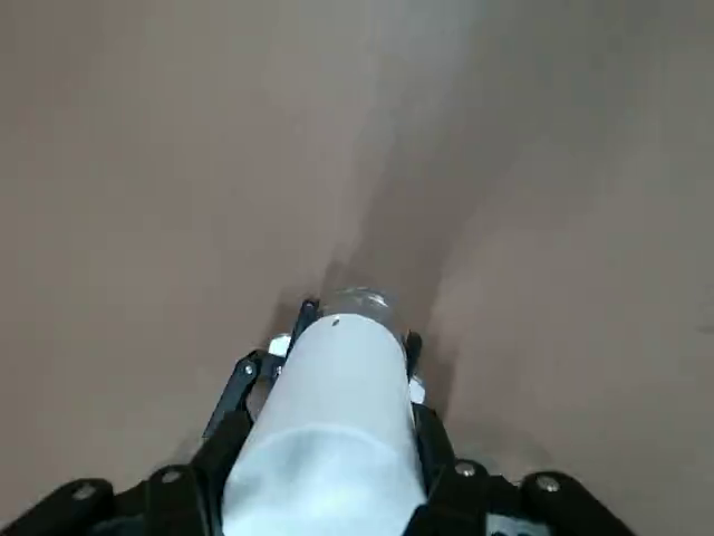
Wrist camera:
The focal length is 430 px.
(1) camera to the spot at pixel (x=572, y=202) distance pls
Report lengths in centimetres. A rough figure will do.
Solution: 28 centimetres.
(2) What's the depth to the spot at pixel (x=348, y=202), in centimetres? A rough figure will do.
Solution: 29 centimetres.
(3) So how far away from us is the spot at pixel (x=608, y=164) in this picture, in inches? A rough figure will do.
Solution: 11 inches.
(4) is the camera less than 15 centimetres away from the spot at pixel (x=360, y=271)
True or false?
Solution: False.
